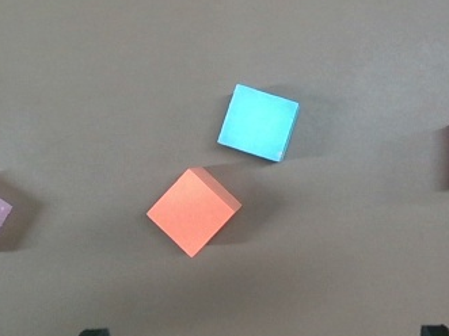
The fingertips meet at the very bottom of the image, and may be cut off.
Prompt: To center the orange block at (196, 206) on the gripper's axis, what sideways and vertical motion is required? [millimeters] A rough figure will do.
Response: 85mm left; 38mm down

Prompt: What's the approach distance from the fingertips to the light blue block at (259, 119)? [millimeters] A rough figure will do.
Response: 334mm

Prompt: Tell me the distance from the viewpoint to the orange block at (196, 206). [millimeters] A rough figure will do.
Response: 487mm

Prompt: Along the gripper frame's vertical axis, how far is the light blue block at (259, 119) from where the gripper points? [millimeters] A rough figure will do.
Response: 42mm up

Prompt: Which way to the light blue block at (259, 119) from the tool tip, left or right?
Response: left

